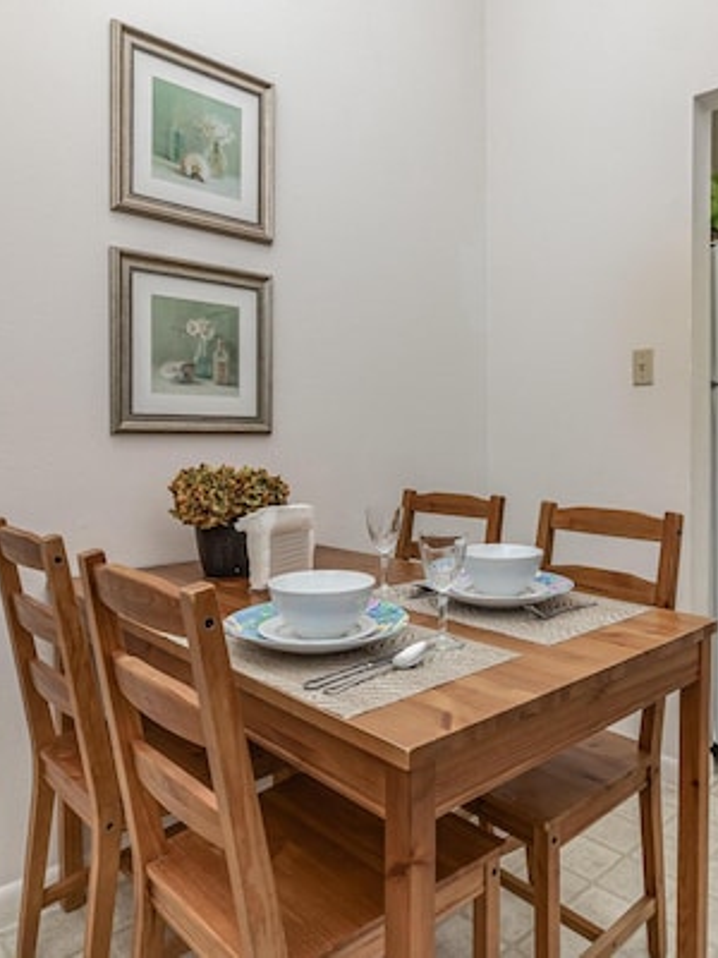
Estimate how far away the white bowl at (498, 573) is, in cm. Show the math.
Edges: (463, 569), (539, 569)
Real span ~ 14.2 cm
Apparent span = 539 - 463 = 76 px
Focal length ~ 710 px
Depth = focal length * real span / apparent span = 710 * 14.2 / 76 = 132.7 cm
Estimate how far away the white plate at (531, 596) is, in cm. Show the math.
Edges: (448, 597), (574, 586)
Real span ~ 23.4 cm
Apparent span = sqrt((574 - 448)**2 + (597 - 586)**2) = 126 px
Depth = focal length * real span / apparent span = 710 * 23.4 / 126 = 131.9 cm
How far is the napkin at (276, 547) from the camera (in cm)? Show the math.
Edges: (263, 507), (263, 590)
Real span ~ 17.7 cm
Apparent span = 590 - 507 = 83 px
Depth = focal length * real span / apparent span = 710 * 17.7 / 83 = 151.4 cm
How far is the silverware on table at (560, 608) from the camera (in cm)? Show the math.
Edges: (532, 616), (592, 600)
Real span ~ 11.8 cm
Apparent span = sqrt((592 - 532)**2 + (616 - 600)**2) = 62 px
Depth = focal length * real span / apparent span = 710 * 11.8 / 62 = 135.1 cm
